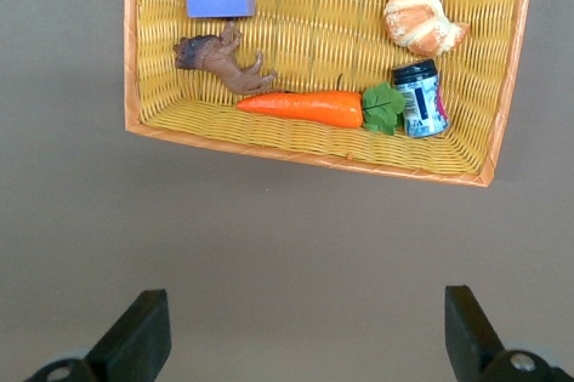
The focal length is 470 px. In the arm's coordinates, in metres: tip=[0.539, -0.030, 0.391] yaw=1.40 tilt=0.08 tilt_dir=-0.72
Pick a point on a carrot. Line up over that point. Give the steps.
Carrot: at (333, 108)
Going straight down, the gripper lands at: (340, 118)
Offset right in the picture ~ -0.008 m
Offset up in the picture ~ 0.011 m
Picture right, in the arm's axes = (cos(yaw), sin(yaw)) = (cos(1.40), sin(1.40)) = (0.170, 0.985)
Picture up, in the arm's axes = (-sin(yaw), cos(yaw)) = (-0.985, 0.170)
Move = offset right * picture right + offset up * picture up = -0.008 * (0.170, 0.985) + 0.011 * (-0.985, 0.170) = (-0.012, -0.006) m
New position = tip + move = (0.539, -0.030) + (-0.012, -0.006) = (0.527, -0.036) m
Length of the move = sqrt((-0.012)**2 + (-0.006)**2) = 0.013 m
Lined up before moving (within 0.02 m)? 0.013 < 0.02, so yes
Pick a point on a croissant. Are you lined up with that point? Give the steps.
Croissant: at (419, 27)
Going straight down, the gripper lands at: (340, 118)
Offset right in the picture ~ 0.081 m
Offset up in the picture ~ 0.096 m
Picture right, in the arm's axes = (cos(yaw), sin(yaw)) = (cos(1.40), sin(1.40)) = (0.170, 0.985)
Picture up, in the arm's axes = (-sin(yaw), cos(yaw)) = (-0.985, 0.170)
Move = offset right * picture right + offset up * picture up = 0.081 * (0.170, 0.985) + 0.096 * (-0.985, 0.170) = (-0.081, 0.096) m
New position = tip + move = (0.539, -0.030) + (-0.081, 0.096) = (0.458, 0.066) m
Length of the move = sqrt((-0.081)**2 + 0.096**2) = 0.126 m
Lined up (within 0.02 m)? 0.126 >= 0.02, so no
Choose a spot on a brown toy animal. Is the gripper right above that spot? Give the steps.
Brown toy animal: at (206, 53)
Going straight down, the gripper lands at: (340, 118)
Offset right in the picture ~ -0.142 m
Offset up in the picture ~ 0.070 m
Picture right, in the arm's axes = (cos(yaw), sin(yaw)) = (cos(1.40), sin(1.40)) = (0.170, 0.985)
Picture up, in the arm's axes = (-sin(yaw), cos(yaw)) = (-0.985, 0.170)
Move = offset right * picture right + offset up * picture up = -0.142 * (0.170, 0.985) + 0.070 * (-0.985, 0.170) = (-0.093, -0.128) m
New position = tip + move = (0.539, -0.030) + (-0.093, -0.128) = (0.446, -0.158) m
Length of the move = sqrt((-0.093)**2 + (-0.128)**2) = 0.158 m
Lined up (within 0.02 m)? 0.158 >= 0.02, so no
